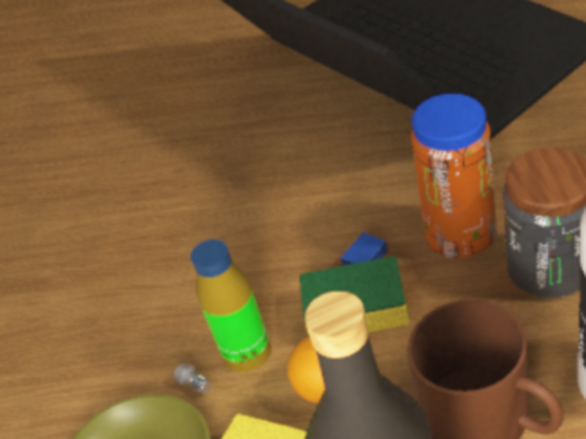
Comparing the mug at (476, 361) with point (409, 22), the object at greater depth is point (409, 22).
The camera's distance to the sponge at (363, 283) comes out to 87 centimeters.
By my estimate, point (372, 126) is 108 centimeters from the camera.
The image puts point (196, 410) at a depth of 82 centimeters.
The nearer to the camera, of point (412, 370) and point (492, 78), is point (412, 370).
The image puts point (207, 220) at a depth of 102 centimeters.
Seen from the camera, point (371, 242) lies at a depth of 93 centimeters.
